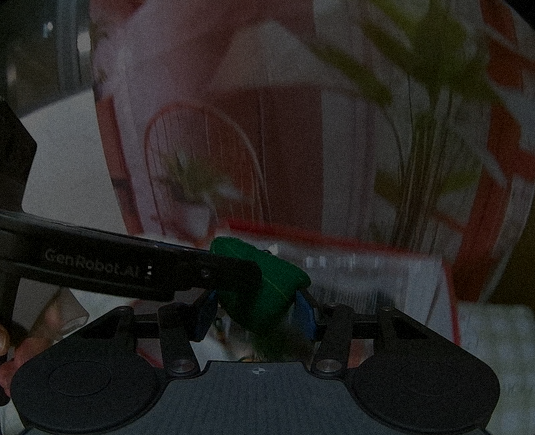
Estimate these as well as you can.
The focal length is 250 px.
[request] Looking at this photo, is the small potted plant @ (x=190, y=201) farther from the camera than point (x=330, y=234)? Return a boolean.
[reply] True
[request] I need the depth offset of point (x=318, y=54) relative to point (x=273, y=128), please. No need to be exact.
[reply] -11 centimeters.
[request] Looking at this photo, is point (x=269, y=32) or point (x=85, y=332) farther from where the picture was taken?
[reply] Point (x=269, y=32).
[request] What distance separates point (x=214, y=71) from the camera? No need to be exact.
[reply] 41 centimeters.
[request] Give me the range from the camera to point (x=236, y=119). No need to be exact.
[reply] 44 centimeters.
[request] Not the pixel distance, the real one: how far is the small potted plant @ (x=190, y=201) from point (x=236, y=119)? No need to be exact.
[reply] 26 centimeters.
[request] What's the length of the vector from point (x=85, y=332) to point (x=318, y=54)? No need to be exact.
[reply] 43 centimeters.
